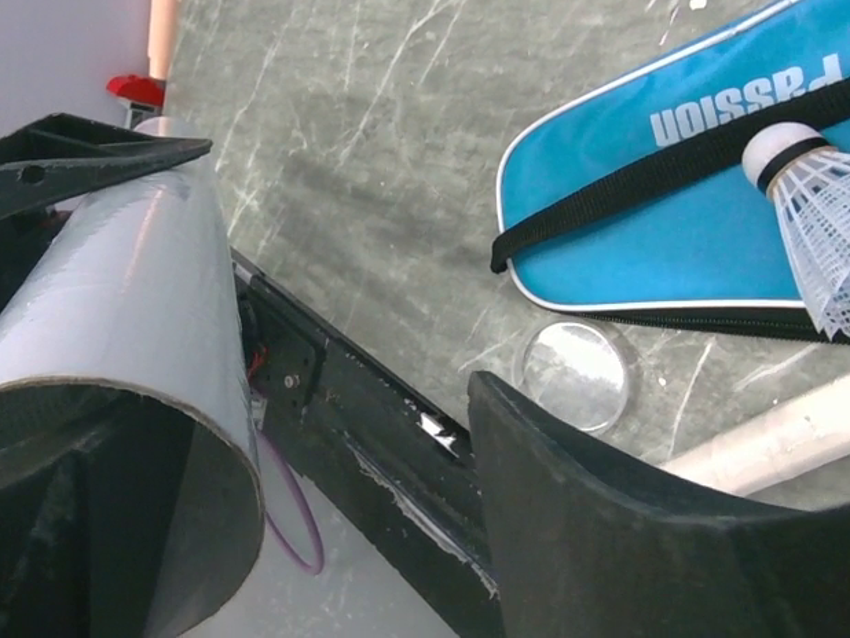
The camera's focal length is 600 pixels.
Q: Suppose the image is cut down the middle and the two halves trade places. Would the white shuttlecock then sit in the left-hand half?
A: yes
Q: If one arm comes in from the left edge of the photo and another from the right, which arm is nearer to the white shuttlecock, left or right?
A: right
